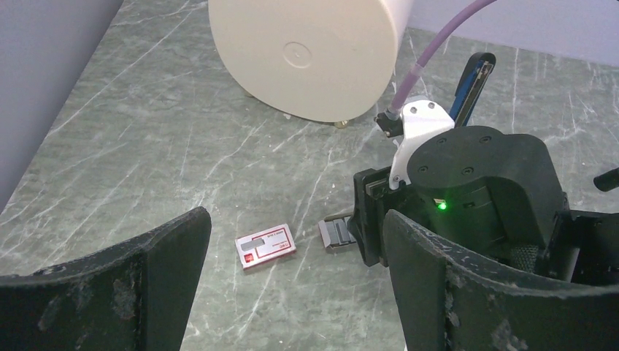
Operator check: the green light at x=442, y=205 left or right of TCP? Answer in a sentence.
The side of the gripper that the green light at x=442, y=205 is on is the right.

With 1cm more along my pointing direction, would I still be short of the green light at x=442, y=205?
yes

